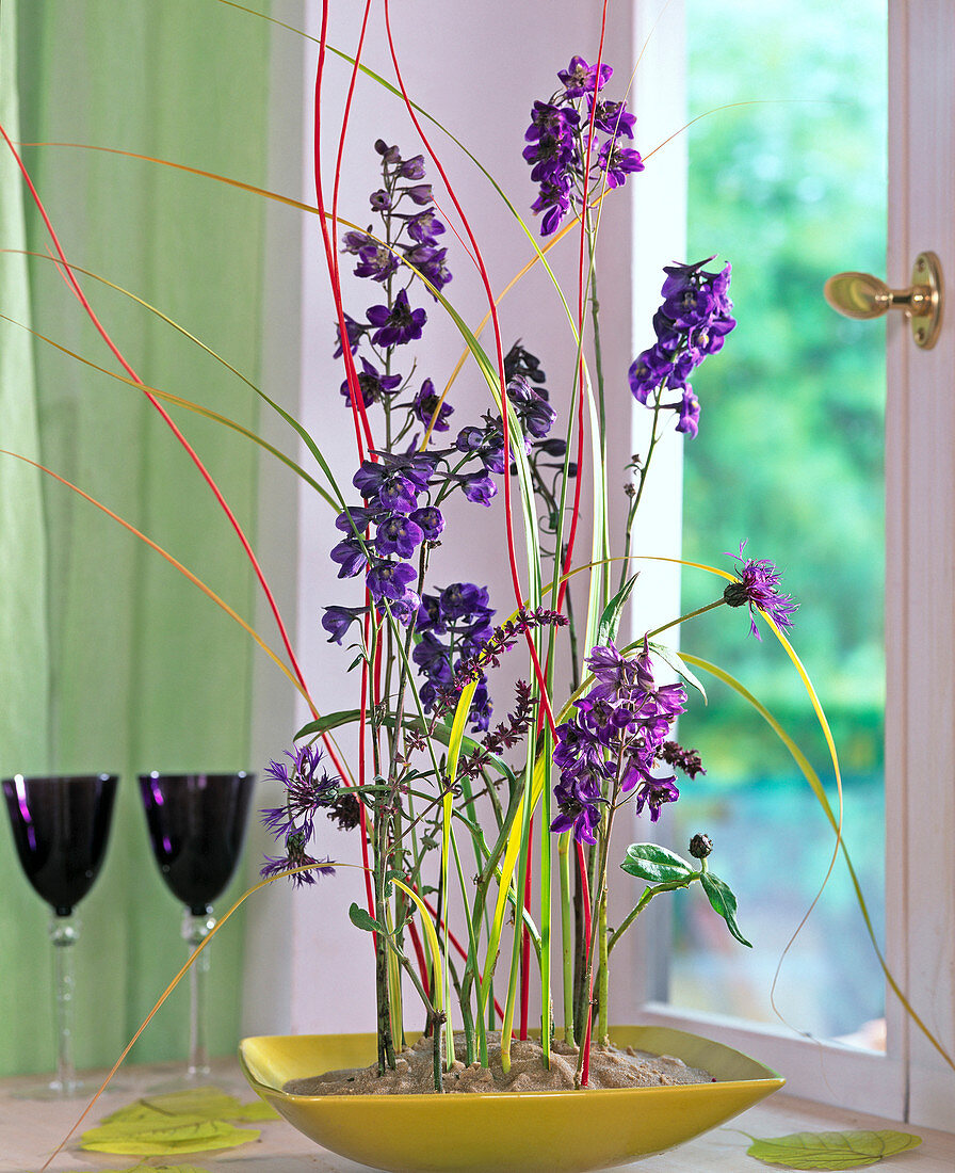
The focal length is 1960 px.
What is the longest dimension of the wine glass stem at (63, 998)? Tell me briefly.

Roughly 11.4 centimetres at its longest.

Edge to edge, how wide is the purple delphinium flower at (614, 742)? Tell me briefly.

Roughly 6.2 centimetres.

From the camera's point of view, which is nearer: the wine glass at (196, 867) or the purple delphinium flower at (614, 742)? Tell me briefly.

The purple delphinium flower, I think.

